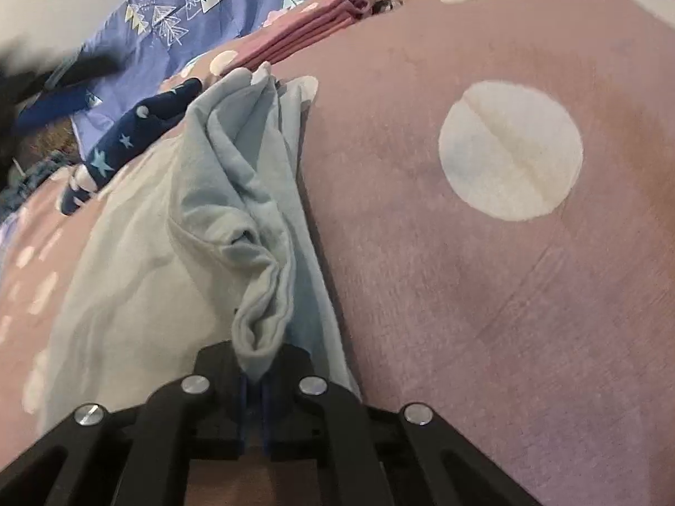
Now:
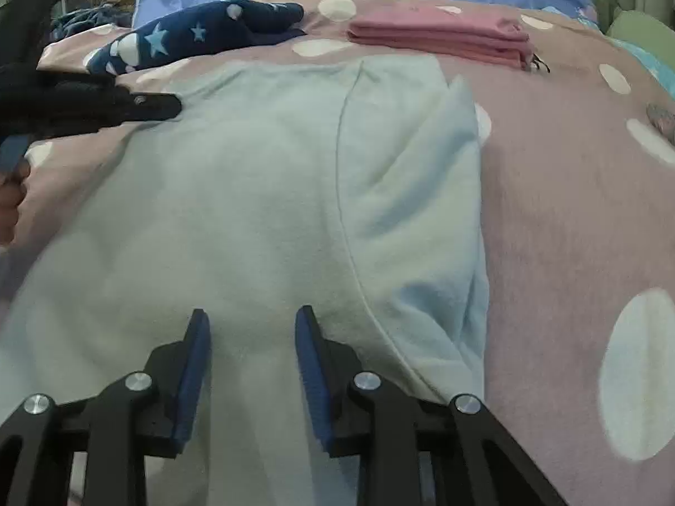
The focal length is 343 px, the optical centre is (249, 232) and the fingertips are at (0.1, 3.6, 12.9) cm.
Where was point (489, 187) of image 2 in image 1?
[309, 126]
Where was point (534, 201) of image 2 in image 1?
[344, 113]
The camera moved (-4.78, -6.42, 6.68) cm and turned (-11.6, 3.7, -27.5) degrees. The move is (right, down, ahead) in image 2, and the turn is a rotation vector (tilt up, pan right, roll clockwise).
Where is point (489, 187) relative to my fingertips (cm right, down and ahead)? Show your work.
In image 1: (309, 126)
Lens distortion: too large to triangulate
Estimated depth: about 12.9 cm
Right of the camera: about 11.0 cm
Down from the camera: about -2.1 cm
From the fingertips = (right, down, depth) - fingertips = (11.0, -2.1, 12.9) - (0.1, 3.6, 12.9) = (10.9, -5.7, 0.0) cm
Would the fingertips close on that exact spot? no
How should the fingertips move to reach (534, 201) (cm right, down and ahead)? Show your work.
In image 1: (344, 113)
Lens distortion: too large to triangulate
Estimated depth: about 11.6 cm
Right of the camera: about 13.0 cm
Down from the camera: about -1.4 cm
From the fingertips = (right, down, depth) - fingertips = (13.0, -1.4, 11.6) - (0.1, 3.6, 12.9) = (12.9, -5.0, -1.3) cm
Would the fingertips close on that exact spot? no
